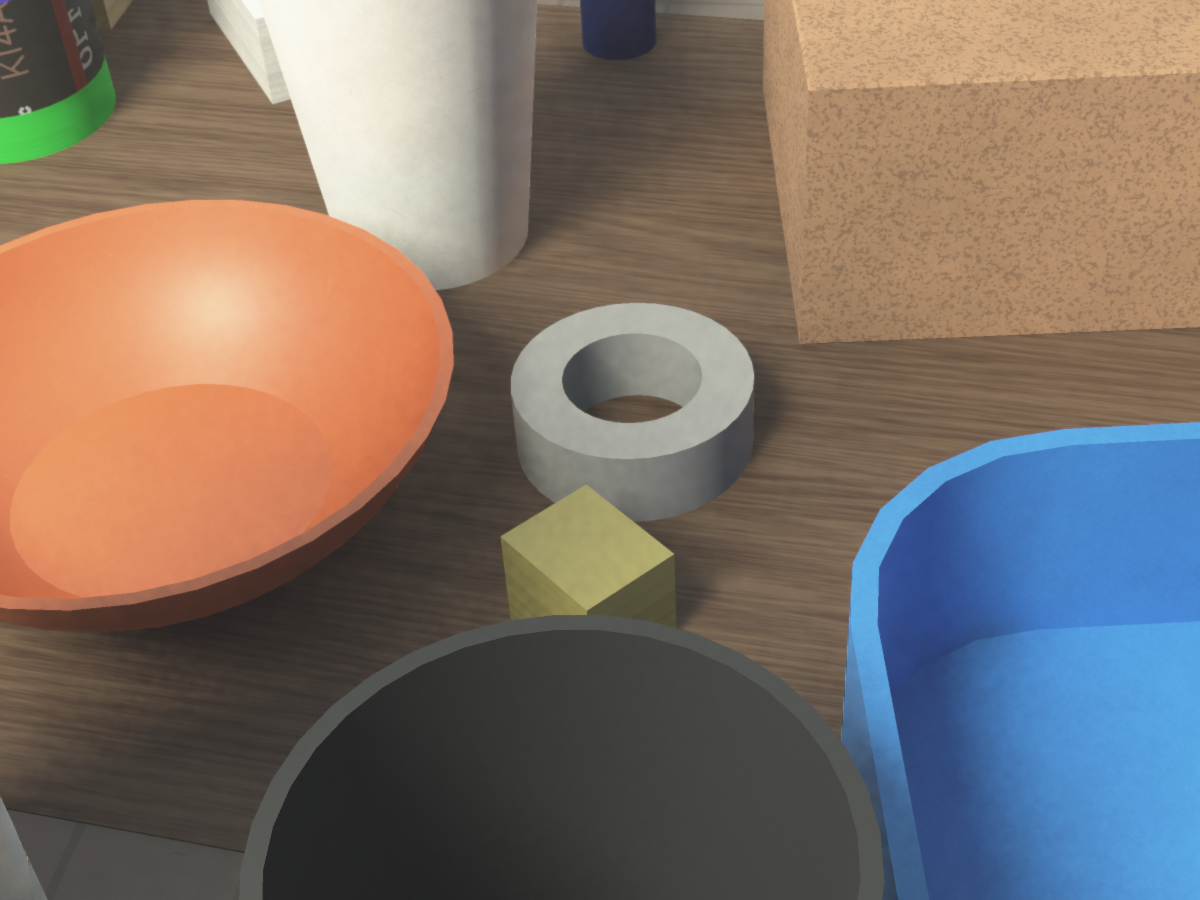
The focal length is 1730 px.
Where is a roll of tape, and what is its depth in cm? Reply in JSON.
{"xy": [628, 365], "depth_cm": 41.3}
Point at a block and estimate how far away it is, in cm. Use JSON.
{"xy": [587, 564], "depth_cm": 34.4}
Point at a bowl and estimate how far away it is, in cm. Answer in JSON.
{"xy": [201, 405], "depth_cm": 41.8}
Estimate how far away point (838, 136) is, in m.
0.39
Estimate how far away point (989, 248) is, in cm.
41.0
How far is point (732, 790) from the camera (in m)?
0.26
